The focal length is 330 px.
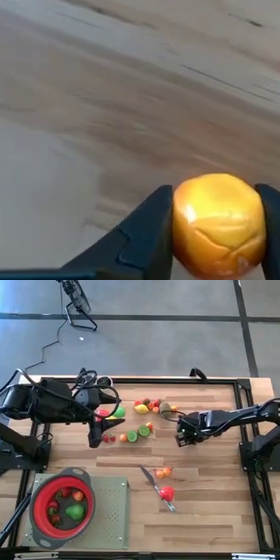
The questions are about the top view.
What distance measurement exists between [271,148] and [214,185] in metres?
0.029

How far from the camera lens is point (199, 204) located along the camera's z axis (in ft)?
0.289

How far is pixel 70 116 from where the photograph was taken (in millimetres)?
118

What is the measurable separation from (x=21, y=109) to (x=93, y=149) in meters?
0.029

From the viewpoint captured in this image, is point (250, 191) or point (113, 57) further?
point (113, 57)

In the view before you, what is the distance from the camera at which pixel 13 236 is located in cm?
12.7

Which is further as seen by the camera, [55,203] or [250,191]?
[55,203]

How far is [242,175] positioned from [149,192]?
3.3cm

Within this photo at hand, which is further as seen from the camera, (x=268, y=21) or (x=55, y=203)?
(x=55, y=203)

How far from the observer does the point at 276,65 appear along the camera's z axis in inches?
4.08

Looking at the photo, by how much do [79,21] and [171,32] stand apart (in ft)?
0.102

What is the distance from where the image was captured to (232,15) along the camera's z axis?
0.343ft

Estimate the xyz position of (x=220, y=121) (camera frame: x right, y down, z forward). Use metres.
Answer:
(0.027, -0.006, 0.109)

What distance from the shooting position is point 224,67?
10.7cm

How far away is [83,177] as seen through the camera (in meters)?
0.120

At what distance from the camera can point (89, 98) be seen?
0.116 metres

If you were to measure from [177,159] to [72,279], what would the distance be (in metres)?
0.081

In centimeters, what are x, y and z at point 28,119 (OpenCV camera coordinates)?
(-3.8, -0.7, 12.1)

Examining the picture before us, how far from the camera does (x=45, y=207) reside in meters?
0.124

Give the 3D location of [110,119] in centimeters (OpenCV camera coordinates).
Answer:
(-1.0, -0.7, 11.6)

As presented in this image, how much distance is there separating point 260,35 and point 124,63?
0.045 metres
